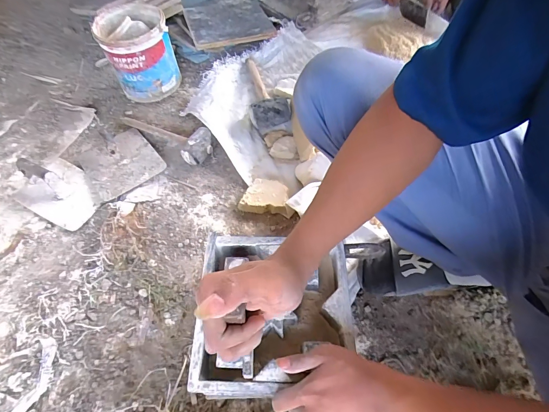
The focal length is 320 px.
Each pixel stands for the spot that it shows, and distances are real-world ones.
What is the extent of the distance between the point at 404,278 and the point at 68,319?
629mm

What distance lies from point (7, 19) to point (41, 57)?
298 millimetres

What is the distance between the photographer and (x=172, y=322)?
1.962 feet

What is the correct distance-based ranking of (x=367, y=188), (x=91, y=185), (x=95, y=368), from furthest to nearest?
(x=91, y=185)
(x=95, y=368)
(x=367, y=188)

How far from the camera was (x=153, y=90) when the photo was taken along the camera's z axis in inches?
34.14

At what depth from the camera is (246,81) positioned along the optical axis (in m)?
0.938

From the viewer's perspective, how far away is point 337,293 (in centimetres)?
49.7

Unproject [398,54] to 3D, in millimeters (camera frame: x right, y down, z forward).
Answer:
(384, -473, 1003)

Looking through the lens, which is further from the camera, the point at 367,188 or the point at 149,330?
the point at 149,330

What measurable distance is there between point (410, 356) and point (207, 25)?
100.1cm

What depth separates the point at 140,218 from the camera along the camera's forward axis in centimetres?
71.3

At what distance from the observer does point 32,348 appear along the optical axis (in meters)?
0.565

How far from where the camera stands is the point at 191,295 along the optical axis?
623mm

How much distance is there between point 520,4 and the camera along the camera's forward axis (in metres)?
0.226

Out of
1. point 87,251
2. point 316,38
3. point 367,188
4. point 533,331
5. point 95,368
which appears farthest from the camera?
point 316,38

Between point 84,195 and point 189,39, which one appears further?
point 189,39

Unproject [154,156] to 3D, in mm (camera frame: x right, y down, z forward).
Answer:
(-301, -123, 788)

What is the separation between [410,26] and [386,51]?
160mm

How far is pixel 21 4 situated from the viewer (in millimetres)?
1146

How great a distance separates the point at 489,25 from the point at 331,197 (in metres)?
0.187

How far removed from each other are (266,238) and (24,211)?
60.1 cm

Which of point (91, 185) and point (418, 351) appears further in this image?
point (91, 185)

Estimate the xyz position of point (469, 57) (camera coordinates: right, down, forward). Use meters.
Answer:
(0.158, -0.121, 0.264)
